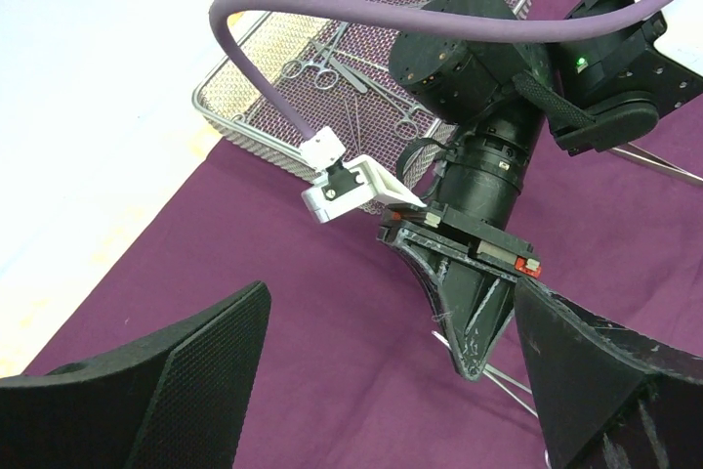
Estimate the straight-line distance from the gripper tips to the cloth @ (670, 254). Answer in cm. roughly 34.5 cm
